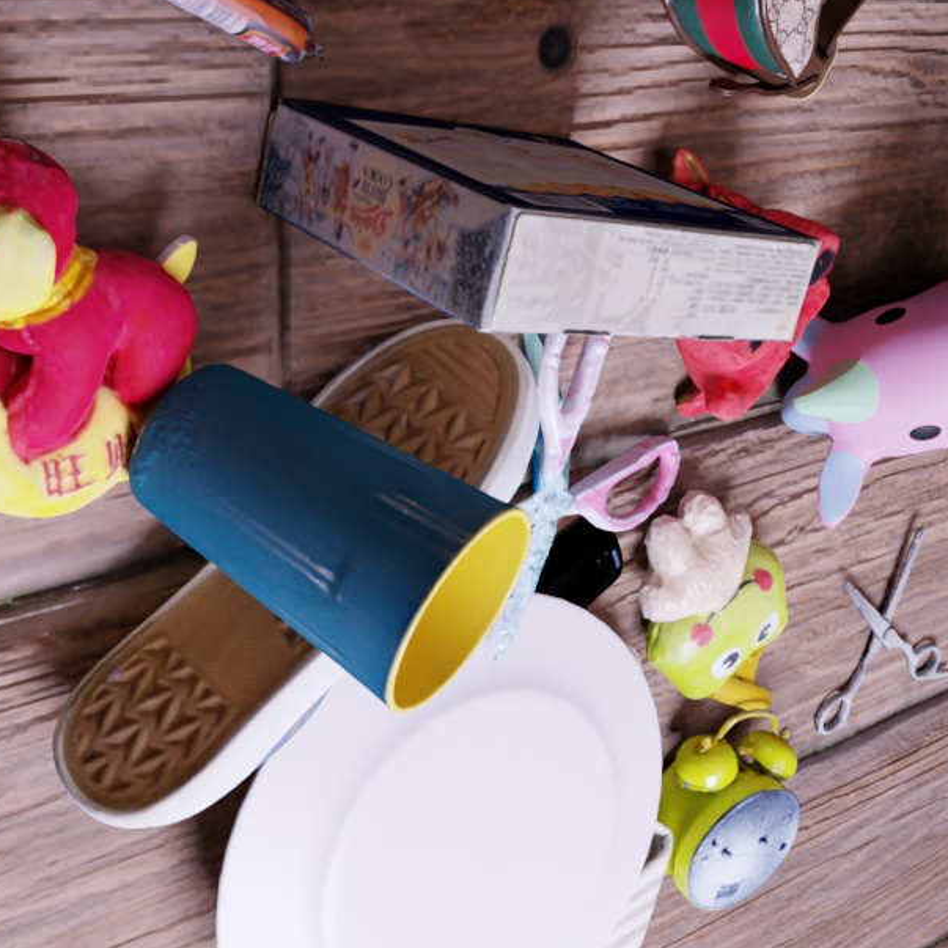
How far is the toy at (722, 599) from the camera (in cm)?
73.8
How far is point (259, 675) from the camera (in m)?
0.523
